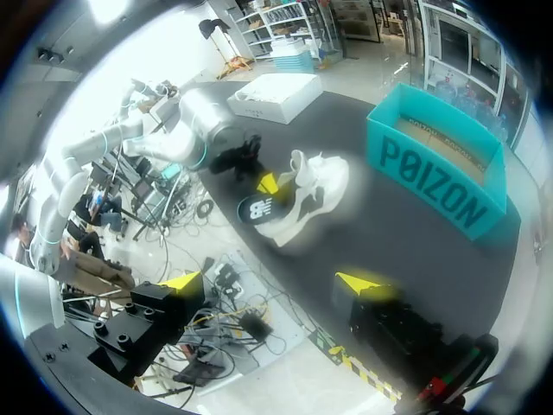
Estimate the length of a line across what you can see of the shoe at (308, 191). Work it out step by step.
Actual span ≈ 24.7 cm
Endpoints: (281, 246), (325, 158)
Span in pixels = sqrt((325 - 281)^2 + (246 - 158)^2) = 98 px
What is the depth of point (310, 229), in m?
0.439
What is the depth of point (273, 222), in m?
0.391
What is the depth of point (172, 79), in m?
3.053
